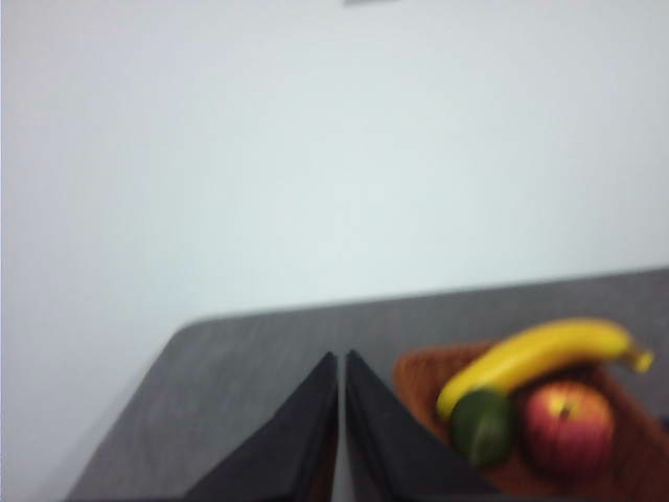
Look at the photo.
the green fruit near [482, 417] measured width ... 5.2cm
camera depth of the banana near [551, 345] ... 45.1cm
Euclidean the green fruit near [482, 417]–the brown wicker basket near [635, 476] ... 11.9cm
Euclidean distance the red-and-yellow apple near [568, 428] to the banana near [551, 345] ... 10.1cm
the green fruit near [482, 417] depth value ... 40.2cm
